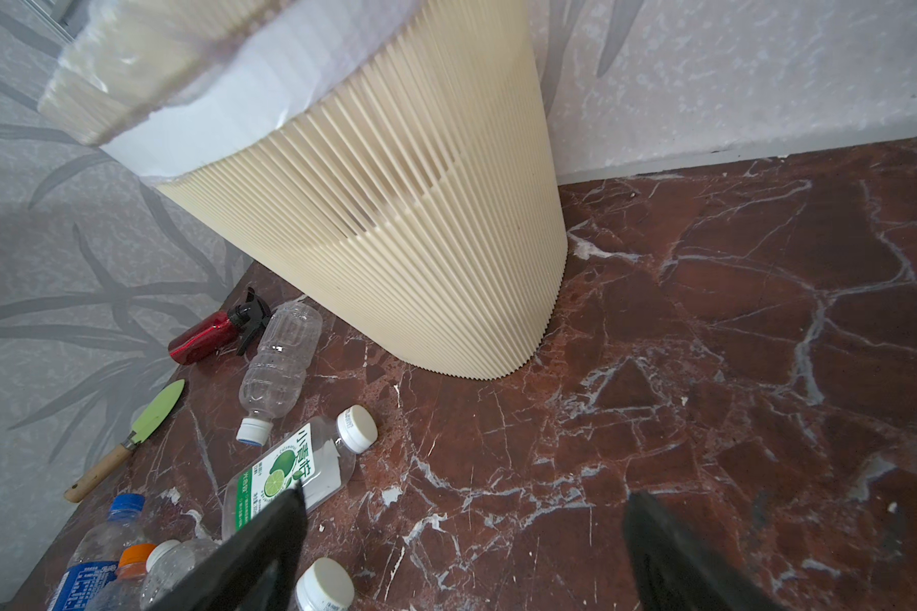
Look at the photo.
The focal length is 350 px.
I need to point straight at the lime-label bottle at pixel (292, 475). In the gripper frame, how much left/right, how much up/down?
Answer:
Aligning the claw with the lime-label bottle at pixel (292, 475) in the gripper frame takes 15.1cm to the left and 18.6cm down.
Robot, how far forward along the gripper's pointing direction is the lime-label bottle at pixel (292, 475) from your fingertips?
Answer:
The fingertips would draw level with the lime-label bottle at pixel (292, 475) after a forward move of 16.1cm.
